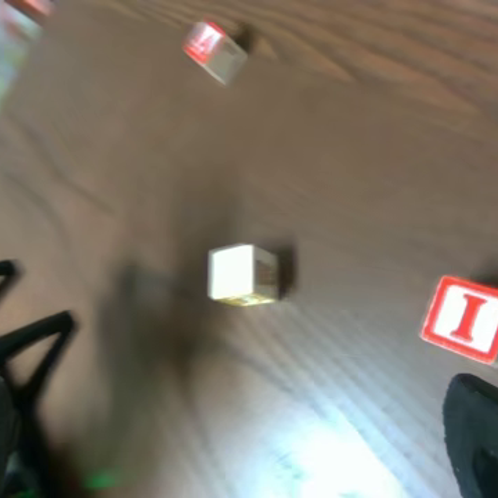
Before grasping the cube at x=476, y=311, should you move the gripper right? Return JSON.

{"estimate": true}

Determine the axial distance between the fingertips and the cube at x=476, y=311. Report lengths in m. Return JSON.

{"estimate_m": 0.086}

